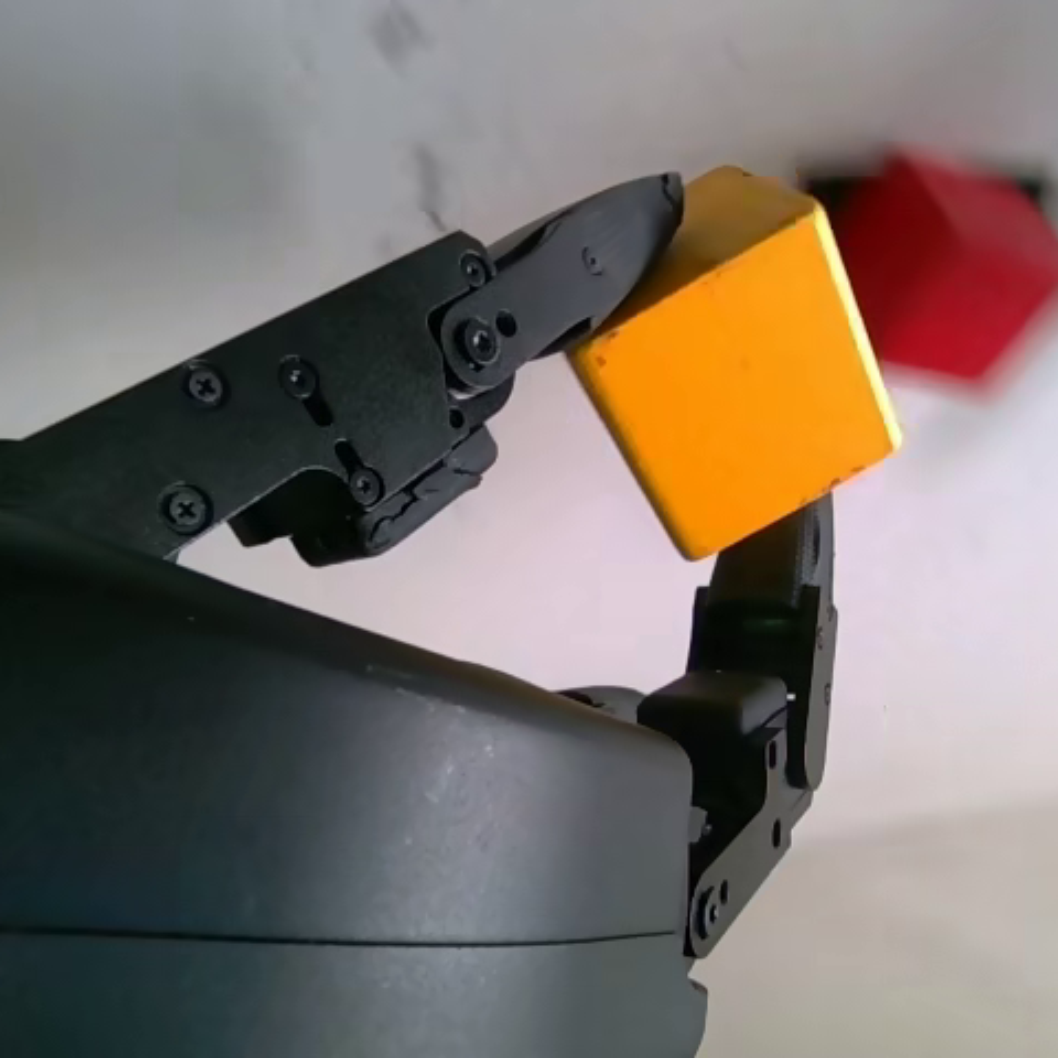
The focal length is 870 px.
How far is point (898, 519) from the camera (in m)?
0.381
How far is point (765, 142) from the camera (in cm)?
23.6
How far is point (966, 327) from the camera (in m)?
0.231
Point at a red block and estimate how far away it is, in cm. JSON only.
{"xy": [951, 258], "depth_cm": 21.7}
